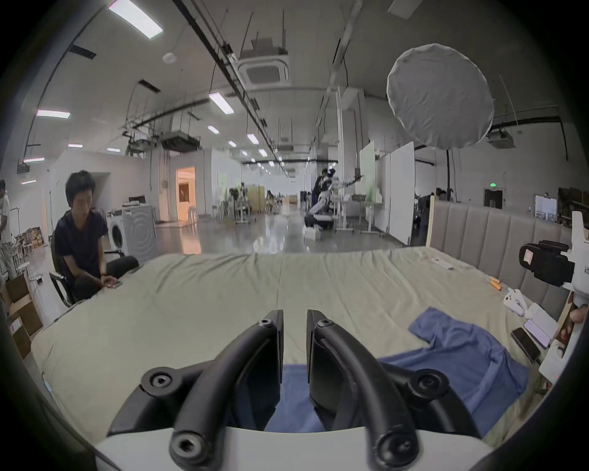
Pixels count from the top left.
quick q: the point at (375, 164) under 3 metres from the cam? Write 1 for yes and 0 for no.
0

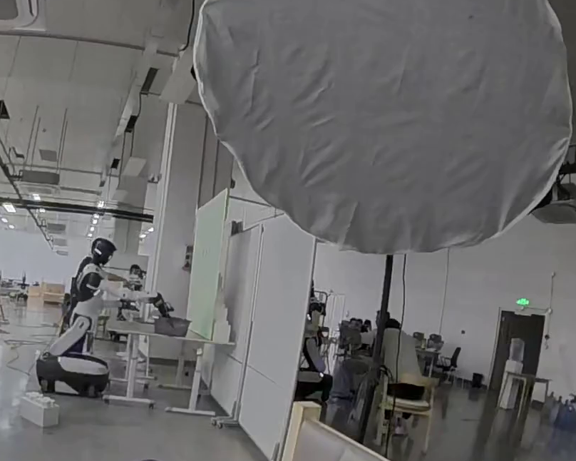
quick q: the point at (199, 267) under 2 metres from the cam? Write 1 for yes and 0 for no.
0

